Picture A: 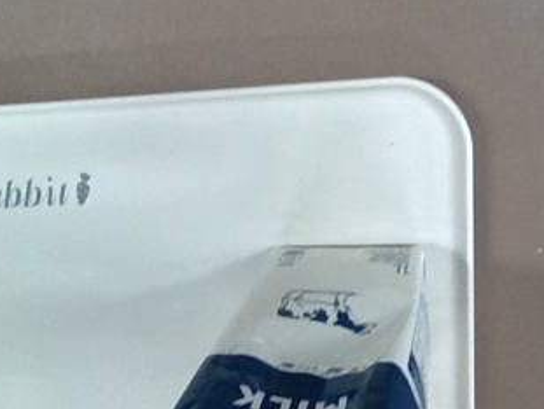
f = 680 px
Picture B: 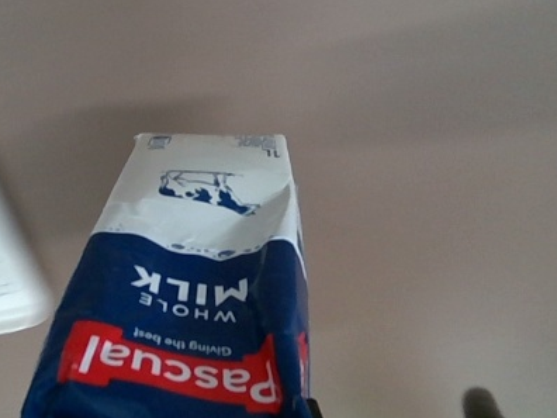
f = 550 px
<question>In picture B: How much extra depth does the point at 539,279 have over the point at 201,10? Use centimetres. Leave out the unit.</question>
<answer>14.0</answer>
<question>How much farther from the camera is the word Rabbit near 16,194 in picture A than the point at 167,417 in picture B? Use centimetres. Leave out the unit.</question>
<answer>24.5</answer>
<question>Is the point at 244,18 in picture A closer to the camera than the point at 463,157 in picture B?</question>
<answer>yes</answer>
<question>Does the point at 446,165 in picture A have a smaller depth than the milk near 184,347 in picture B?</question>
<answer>no</answer>
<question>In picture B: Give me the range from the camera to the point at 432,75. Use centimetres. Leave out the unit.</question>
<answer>42.0</answer>
